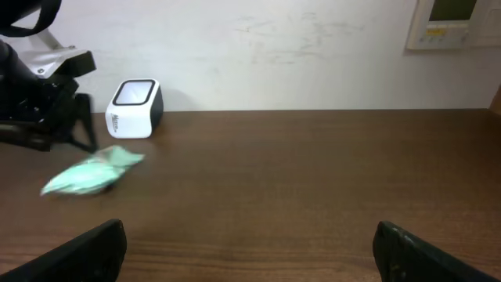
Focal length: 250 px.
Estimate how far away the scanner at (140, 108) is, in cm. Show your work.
Actual span ≈ 11.5 cm
Endpoints: (106, 108), (163, 108)
Span in the image = 163 - 106 = 57 px
Depth = focal length · actual span / span in the image = 250 · 11.5 / 57 = 50.4 cm
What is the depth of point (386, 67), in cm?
57.9
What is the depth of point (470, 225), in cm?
30.9
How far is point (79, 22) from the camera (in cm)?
54.5
